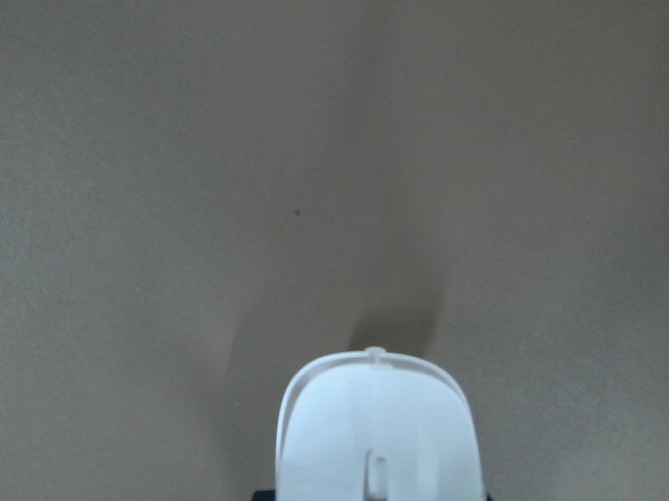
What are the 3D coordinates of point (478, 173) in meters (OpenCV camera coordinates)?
(0.050, -0.027, 0.168)

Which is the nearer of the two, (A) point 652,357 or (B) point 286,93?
(B) point 286,93

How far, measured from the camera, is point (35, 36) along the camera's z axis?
16.0 cm

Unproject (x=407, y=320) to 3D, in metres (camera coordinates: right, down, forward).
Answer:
(0.027, 0.026, 0.182)

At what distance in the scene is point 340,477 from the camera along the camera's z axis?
0.156 m

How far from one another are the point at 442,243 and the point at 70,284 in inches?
5.44

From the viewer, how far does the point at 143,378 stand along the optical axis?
190mm

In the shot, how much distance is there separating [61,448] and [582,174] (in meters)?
0.227

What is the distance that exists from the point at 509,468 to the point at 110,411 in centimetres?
16.3

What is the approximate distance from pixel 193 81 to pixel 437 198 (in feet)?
0.302

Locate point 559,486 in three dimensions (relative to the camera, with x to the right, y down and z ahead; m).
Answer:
(0.093, 0.097, 0.199)

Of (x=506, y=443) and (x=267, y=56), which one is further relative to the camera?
(x=506, y=443)

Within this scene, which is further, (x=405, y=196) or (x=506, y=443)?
(x=506, y=443)

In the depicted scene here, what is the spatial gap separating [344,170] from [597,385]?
12.8 centimetres

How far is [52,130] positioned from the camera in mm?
168

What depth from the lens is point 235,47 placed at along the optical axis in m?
0.160

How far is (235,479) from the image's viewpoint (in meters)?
0.201

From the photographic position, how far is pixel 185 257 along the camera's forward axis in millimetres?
177

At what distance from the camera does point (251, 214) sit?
0.568 feet

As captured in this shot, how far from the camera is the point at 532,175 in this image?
0.168m

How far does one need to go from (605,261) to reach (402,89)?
0.095 m
